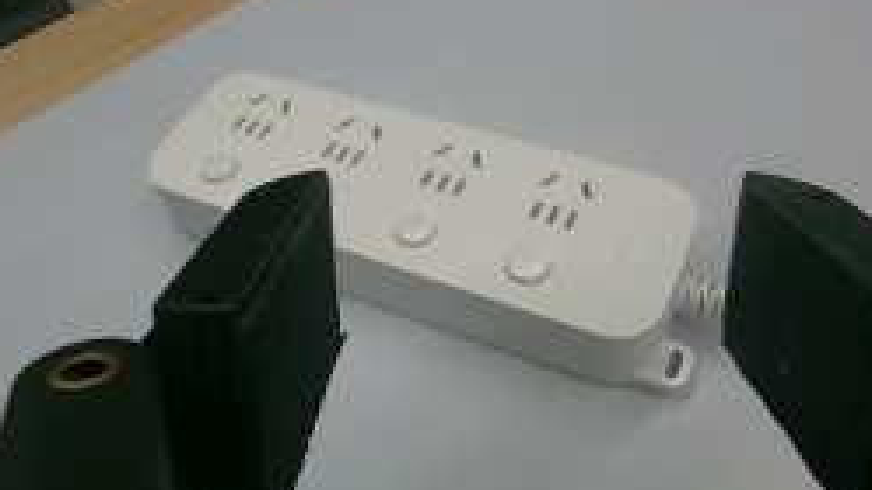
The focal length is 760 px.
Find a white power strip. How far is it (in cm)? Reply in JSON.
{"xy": [509, 239], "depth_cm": 26.0}
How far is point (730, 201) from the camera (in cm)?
29.8
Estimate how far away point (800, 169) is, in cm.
30.4
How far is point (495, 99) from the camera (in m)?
0.345
